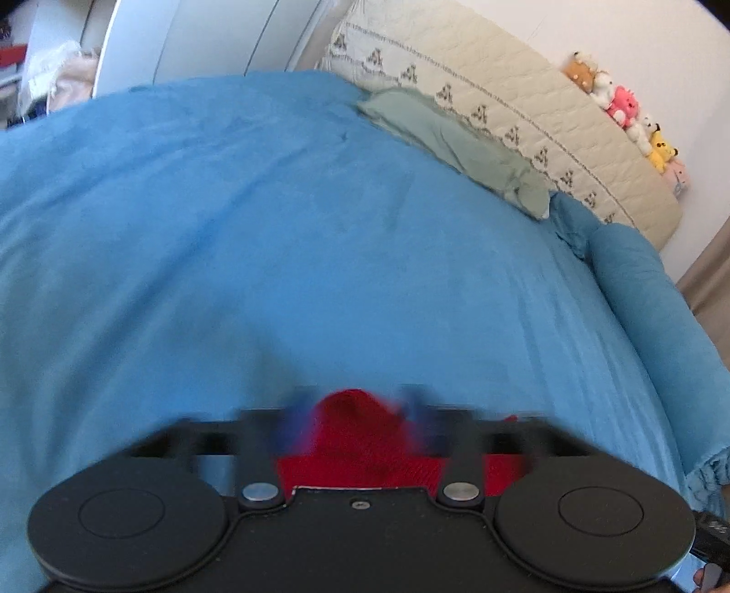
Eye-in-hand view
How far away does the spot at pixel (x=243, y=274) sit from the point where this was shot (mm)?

Estimated at 250 mm.

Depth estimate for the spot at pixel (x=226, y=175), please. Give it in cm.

Roughly 32.4 cm.

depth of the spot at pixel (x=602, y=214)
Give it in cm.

Looks like 118.7 cm.

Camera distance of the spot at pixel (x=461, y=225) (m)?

Somewhere near 0.568 m.

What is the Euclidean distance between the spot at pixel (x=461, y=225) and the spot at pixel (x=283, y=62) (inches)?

Approximately 48.6 in.

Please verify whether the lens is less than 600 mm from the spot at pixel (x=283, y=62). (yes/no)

no

